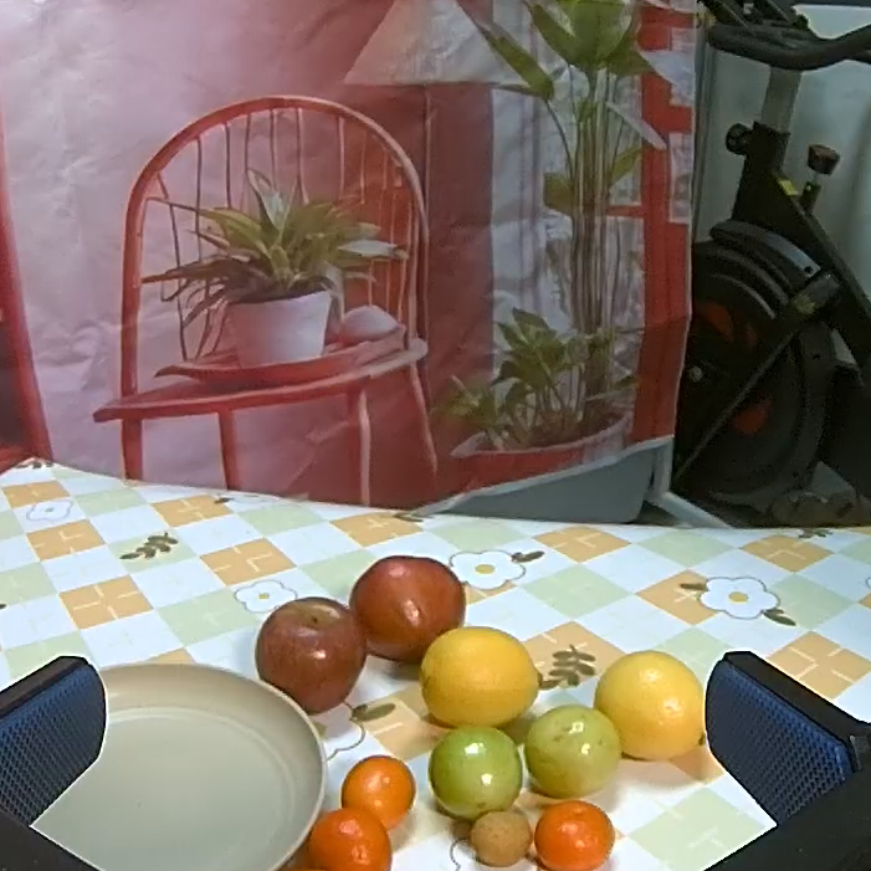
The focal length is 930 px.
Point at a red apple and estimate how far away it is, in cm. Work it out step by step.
Pixel: (312, 642)
Endpoints: (267, 616), (356, 680)
Span in the image = √((356 − 267)² + (680 − 616)²) = 110 px
Physical span ≈ 5.9 cm
Depth = focal length × physical span ÷ span in the image = 930 × 5.9 ÷ 110 = 49.9 cm
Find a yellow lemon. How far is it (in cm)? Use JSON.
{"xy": [650, 693], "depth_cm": 44.4}
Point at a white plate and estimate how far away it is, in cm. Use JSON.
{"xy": [201, 794], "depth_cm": 44.2}
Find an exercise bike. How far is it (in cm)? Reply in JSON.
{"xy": [795, 374], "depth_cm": 142.7}
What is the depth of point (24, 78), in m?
0.891
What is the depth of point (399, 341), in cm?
125.2
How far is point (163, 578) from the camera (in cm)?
65.0
